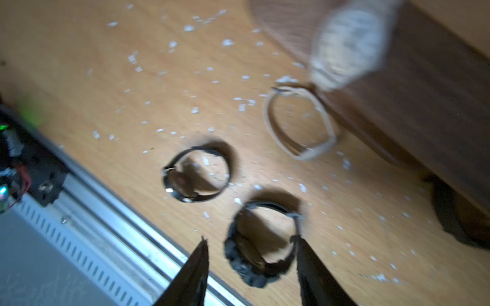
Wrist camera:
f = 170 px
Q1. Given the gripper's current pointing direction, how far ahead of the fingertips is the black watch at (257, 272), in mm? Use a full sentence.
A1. The along-axis distance from the fingertips to the black watch at (257, 272) works out to 32 millimeters.

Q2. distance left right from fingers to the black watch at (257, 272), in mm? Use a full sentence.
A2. Centering the tool tip on the black watch at (257, 272) calls for a sideways translation of 8 millimeters to the right.

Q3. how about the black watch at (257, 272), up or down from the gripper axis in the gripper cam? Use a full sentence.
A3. In this camera frame, the fingers aim at the black watch at (257, 272) once they move down.

